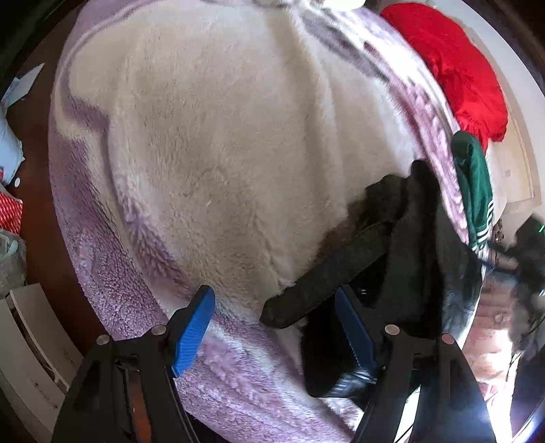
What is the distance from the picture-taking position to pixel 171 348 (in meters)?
0.07

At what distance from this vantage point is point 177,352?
0.213ft

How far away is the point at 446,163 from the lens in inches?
14.58

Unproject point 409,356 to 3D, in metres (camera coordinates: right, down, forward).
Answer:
(0.051, 0.046, 0.055)

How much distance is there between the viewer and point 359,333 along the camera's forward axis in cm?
8.1

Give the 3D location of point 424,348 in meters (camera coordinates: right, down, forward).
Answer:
(0.062, 0.047, 0.059)

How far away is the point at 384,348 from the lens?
2.59 inches

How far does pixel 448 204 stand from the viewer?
0.35 metres

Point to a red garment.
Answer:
(453,68)

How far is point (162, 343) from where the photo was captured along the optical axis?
0.07 metres

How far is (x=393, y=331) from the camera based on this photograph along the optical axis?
7.2 centimetres

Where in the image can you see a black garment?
[392,245]
